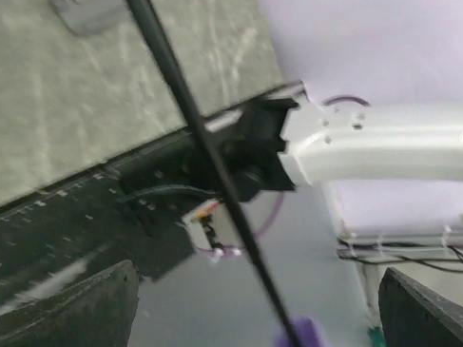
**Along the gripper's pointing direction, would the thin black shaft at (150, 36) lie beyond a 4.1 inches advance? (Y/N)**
N.

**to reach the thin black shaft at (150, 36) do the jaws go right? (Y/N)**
N.

